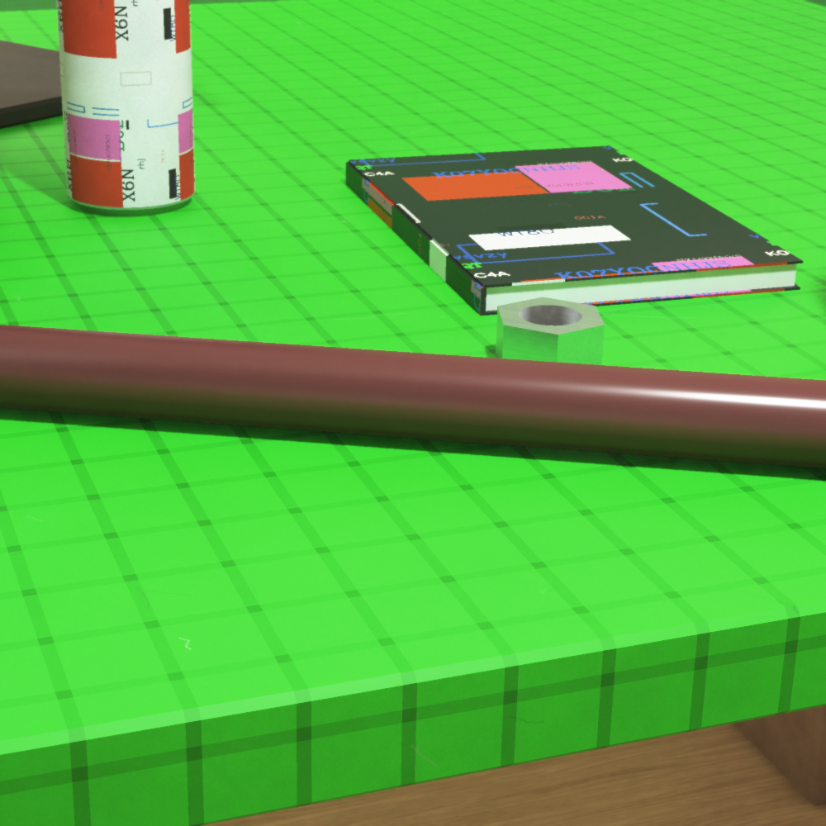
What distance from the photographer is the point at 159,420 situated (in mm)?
521

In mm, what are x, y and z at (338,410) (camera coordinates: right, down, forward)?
(-21, -1, 499)

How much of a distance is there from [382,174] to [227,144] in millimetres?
122

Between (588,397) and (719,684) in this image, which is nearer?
(719,684)

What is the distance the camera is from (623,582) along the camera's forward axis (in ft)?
1.414

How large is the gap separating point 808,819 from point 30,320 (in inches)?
55.15

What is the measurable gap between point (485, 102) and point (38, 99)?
233mm

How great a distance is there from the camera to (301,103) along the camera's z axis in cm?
92.6

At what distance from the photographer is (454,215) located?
2.270 feet

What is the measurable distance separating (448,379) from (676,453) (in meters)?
0.067

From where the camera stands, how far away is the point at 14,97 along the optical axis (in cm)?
88.1

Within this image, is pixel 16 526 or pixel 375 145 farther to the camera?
pixel 375 145

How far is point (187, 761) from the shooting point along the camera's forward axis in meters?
0.376

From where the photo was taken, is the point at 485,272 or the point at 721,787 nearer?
the point at 485,272

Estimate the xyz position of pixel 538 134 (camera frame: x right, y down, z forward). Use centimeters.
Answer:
(6.2, -13.8, 87.2)

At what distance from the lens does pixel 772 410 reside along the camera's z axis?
483mm

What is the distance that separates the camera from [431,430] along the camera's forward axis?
1.637ft
